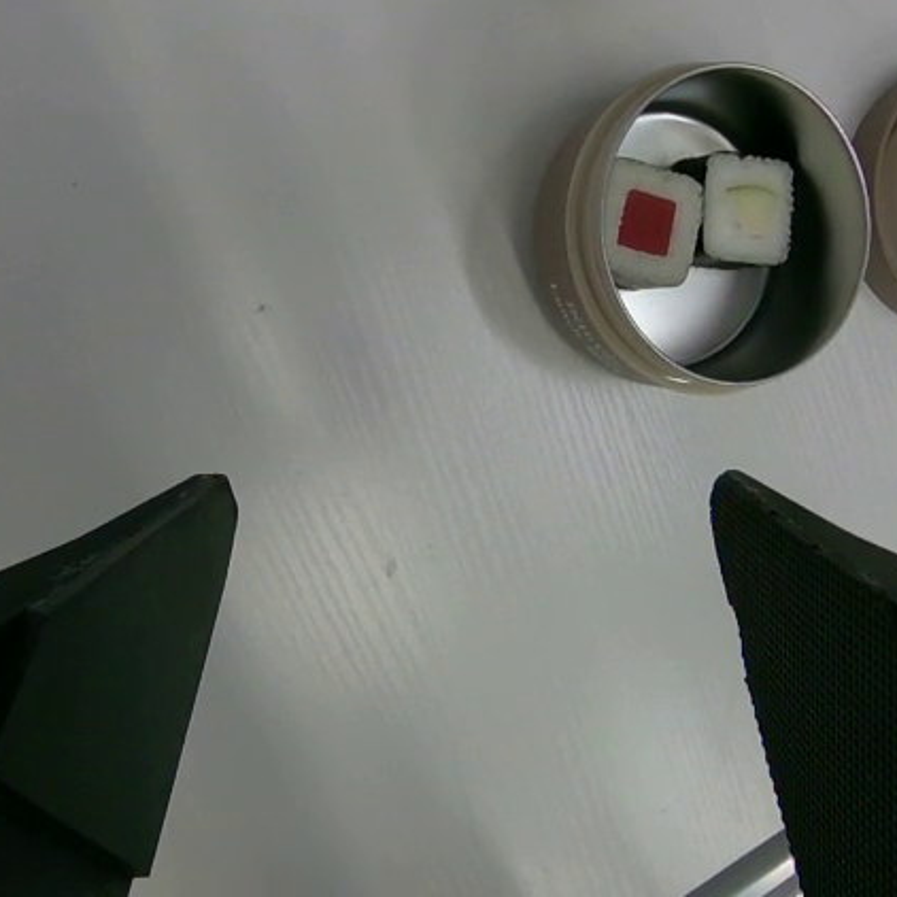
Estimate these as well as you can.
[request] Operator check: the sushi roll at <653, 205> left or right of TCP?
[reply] Looks like right.
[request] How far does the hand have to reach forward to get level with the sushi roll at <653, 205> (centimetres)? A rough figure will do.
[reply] Approximately 16 centimetres.
